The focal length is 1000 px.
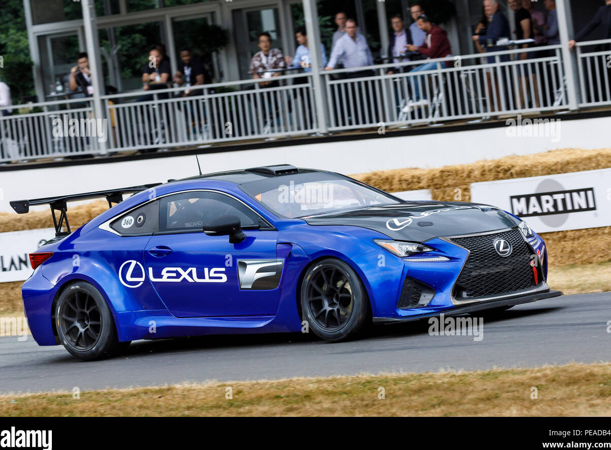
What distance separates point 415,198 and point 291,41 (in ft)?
30.1

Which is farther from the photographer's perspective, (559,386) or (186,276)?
(186,276)

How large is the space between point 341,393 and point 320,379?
20.9 inches

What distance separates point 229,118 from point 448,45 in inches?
163

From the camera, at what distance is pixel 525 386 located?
20.0ft

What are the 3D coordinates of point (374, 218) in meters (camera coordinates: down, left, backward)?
(-0.05, -0.60, -8.60)

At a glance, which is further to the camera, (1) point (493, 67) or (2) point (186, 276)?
(1) point (493, 67)

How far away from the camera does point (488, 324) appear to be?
885 cm

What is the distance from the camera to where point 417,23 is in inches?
667

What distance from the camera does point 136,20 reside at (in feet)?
76.5

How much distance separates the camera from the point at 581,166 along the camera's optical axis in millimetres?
13018

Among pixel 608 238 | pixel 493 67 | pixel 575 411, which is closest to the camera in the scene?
pixel 575 411

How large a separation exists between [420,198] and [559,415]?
870cm

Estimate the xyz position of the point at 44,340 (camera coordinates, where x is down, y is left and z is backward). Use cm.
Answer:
(117, 265, -1009)

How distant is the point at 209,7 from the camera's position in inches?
889

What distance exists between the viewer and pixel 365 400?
20.5 ft

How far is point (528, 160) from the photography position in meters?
13.4

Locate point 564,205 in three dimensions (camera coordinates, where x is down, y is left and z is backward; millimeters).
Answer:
(-255, -3416, -13107)

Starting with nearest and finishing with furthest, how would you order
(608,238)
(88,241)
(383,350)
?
(383,350) < (88,241) < (608,238)

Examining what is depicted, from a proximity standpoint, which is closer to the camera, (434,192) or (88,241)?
(88,241)

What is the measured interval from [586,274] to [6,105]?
1263cm

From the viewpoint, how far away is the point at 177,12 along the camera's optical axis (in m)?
22.9

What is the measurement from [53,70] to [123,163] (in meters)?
6.30
